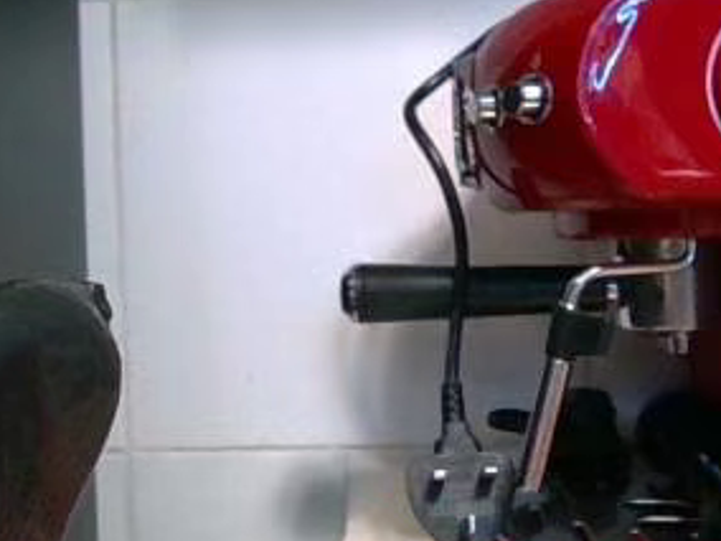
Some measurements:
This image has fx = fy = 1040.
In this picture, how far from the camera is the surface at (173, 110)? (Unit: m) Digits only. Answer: 0.659
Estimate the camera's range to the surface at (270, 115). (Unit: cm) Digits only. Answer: 65.2
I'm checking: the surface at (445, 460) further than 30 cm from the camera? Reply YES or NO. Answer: YES
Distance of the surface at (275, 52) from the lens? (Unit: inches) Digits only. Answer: 25.6
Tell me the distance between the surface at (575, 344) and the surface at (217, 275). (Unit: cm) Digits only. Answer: 29.9
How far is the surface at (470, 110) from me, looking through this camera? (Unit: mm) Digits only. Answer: 450
